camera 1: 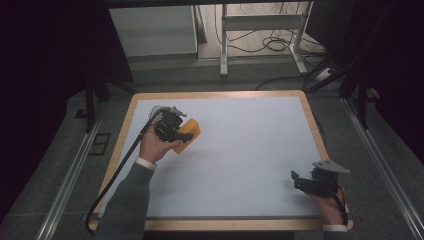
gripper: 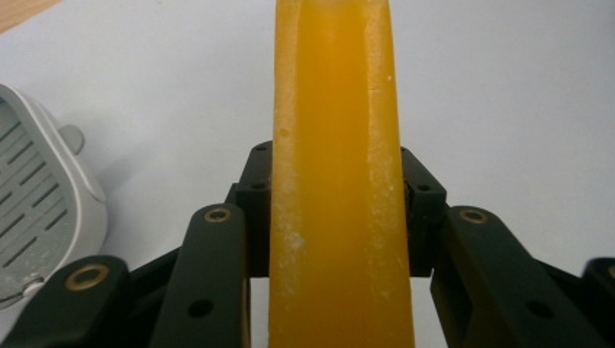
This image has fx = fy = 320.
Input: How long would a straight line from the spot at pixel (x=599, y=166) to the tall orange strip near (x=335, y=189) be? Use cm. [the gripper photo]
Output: 26 centimetres
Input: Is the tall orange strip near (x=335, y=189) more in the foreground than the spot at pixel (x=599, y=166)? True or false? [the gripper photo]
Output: true
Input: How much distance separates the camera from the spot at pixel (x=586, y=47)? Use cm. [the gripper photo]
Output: 26 centimetres
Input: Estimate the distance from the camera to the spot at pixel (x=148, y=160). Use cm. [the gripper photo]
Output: 22 centimetres
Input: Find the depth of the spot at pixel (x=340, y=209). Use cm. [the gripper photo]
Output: 7 centimetres
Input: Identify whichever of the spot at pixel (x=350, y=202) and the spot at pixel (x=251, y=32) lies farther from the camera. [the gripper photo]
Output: the spot at pixel (x=251, y=32)
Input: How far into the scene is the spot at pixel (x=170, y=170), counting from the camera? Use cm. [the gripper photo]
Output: 22 centimetres
